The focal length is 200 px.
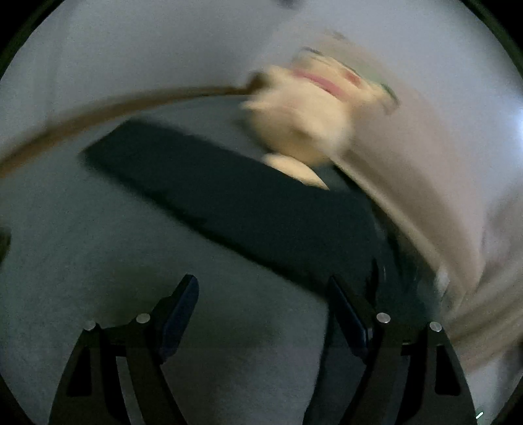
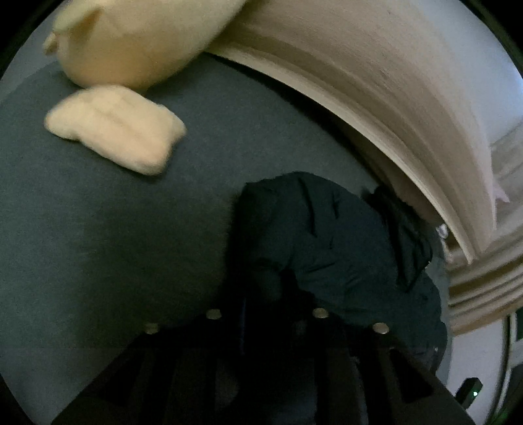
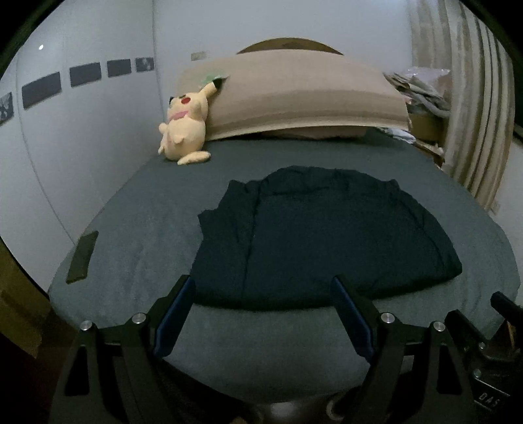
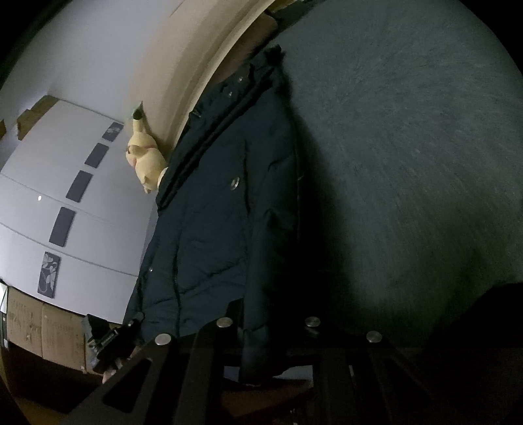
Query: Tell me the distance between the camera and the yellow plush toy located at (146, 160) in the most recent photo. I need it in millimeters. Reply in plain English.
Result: About 758 millimetres.
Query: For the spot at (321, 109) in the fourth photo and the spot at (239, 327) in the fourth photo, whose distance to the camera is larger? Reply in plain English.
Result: My answer is the spot at (321, 109) in the fourth photo.
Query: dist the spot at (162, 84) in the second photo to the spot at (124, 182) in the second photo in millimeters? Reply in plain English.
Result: approx 115 millimetres
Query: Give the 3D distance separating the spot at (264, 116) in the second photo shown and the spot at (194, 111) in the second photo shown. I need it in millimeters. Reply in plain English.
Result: approx 82 millimetres
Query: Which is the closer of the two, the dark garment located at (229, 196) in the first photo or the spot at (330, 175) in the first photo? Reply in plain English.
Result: Pretty sure it's the dark garment located at (229, 196) in the first photo.
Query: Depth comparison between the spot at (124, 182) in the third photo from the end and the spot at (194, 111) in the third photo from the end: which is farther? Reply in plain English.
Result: The spot at (194, 111) in the third photo from the end sits farther back.
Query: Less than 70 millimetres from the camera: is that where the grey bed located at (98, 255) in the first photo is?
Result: no
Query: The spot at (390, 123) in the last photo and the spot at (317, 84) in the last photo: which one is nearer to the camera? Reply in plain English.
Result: The closer one is the spot at (390, 123) in the last photo.
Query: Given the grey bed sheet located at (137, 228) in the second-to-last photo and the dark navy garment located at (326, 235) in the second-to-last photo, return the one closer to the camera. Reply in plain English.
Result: The dark navy garment, by the look of it.
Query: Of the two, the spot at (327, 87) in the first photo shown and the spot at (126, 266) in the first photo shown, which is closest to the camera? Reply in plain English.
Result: The closer one is the spot at (126, 266) in the first photo shown.
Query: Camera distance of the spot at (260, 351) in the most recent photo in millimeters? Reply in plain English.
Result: The depth is 72 millimetres.
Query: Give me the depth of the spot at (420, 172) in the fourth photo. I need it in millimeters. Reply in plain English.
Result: Looks like 87 millimetres.
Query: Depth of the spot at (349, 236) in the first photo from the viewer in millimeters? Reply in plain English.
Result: Approximately 270 millimetres.
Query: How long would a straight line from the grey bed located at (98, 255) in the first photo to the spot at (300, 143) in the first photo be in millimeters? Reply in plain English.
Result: That's roughly 354 millimetres.
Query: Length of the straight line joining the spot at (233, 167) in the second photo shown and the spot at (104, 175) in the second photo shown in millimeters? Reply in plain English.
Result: About 90 millimetres.
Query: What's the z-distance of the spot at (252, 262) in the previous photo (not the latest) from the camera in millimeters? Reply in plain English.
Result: I'd say 304 millimetres.
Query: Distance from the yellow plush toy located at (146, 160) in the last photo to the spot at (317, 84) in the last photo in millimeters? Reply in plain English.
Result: About 838 millimetres.
